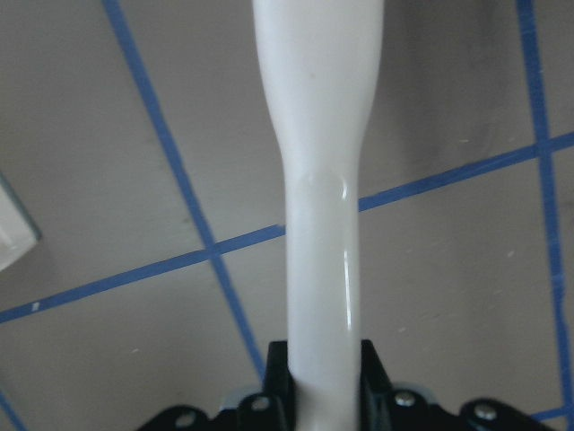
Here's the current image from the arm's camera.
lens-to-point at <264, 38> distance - 125 millimeters
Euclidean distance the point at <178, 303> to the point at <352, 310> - 236 millimeters
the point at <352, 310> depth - 129 millimeters
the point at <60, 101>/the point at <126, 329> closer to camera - The point at <60, 101>
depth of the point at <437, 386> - 357 millimeters
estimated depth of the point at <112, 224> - 311 millimeters
